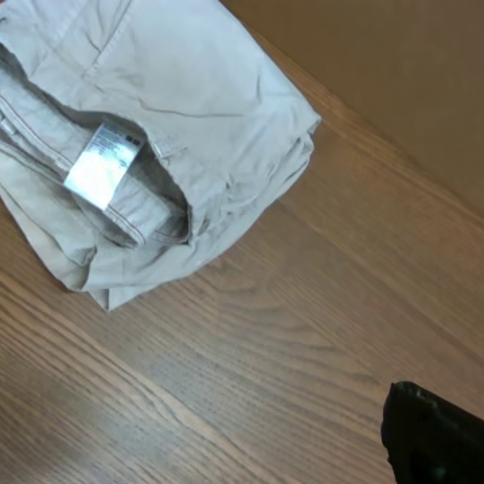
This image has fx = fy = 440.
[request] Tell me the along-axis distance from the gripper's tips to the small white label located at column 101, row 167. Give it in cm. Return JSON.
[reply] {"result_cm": 25.5}
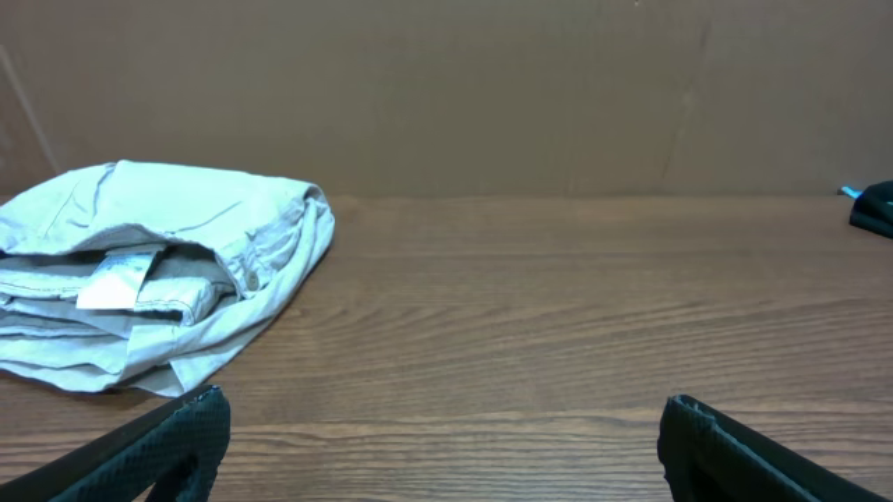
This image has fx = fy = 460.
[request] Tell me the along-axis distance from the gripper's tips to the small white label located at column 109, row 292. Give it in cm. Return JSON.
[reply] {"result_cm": 21.3}
